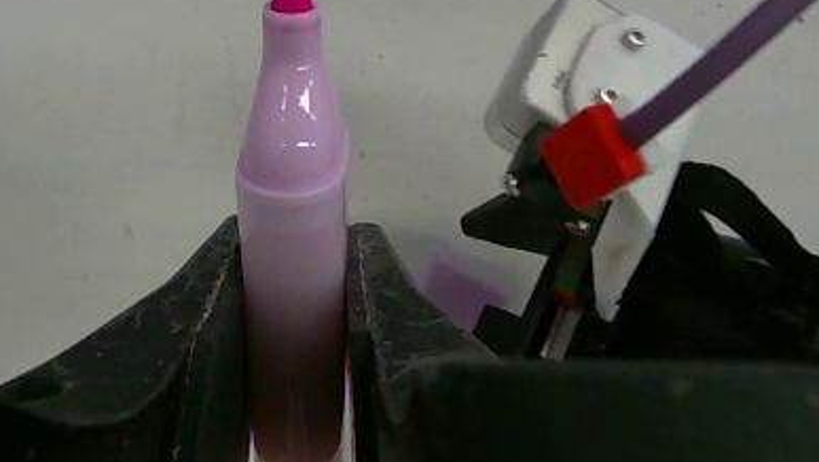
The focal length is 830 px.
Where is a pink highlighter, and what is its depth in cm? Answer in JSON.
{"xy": [293, 160], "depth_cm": 10.2}
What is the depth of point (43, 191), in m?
0.350
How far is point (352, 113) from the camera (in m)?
0.398
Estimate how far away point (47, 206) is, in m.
0.348
